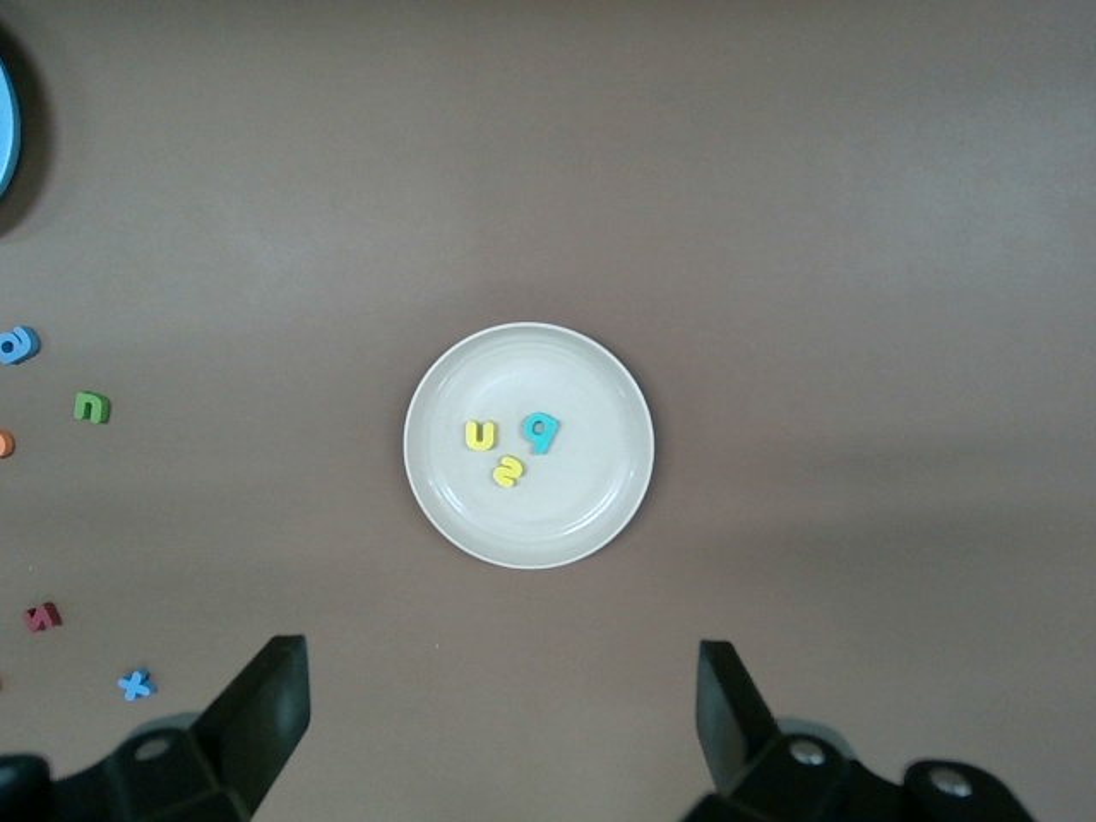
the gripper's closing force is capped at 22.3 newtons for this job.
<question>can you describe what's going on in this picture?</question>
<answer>a pale round plate sits on a plain brownish-grey surface with three small colorful characters on it. more colorful pieces are scattered along the left side, and part of a blue round object shows at the upper left edge. two black gripper fingers poke in from the bottom.</answer>
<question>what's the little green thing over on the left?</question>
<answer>it's a small green letter that looks like an n.</answer>
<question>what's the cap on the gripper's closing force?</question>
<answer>the closing force is capped at 22.3 newtons.</answer>
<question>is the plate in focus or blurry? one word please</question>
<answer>focused</answer>
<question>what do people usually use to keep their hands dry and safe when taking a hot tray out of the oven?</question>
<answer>oven mitts</answer>
<question>Can you tell how far the beige plate at (601, 514) is from the camera, in centimetres?</question>
<answer>About 54.2 cm</answer>
<question>Quick check: width of the beige plate at (601, 514), in centimetres?</question>
<answer>About 20.0 cm</answer>
